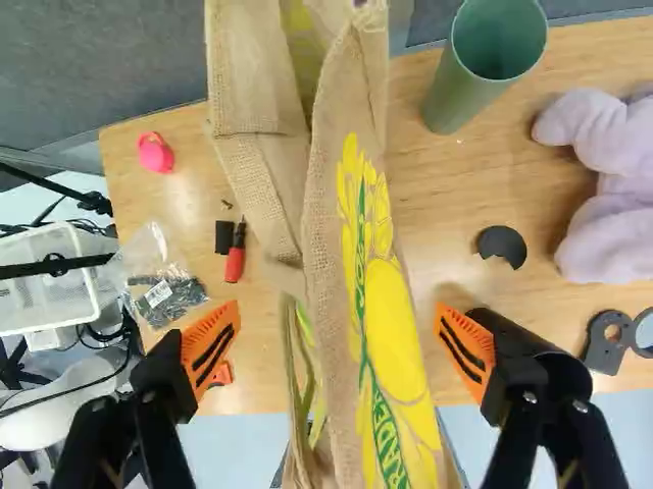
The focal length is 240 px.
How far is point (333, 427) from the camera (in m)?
0.133
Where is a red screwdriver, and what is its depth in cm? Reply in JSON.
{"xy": [235, 254], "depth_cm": 43.4}
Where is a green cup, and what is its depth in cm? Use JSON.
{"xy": [499, 46], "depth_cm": 26.0}
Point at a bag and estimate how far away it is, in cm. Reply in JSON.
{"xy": [383, 335], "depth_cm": 25.2}
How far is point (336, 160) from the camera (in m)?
0.145
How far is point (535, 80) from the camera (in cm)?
35.8
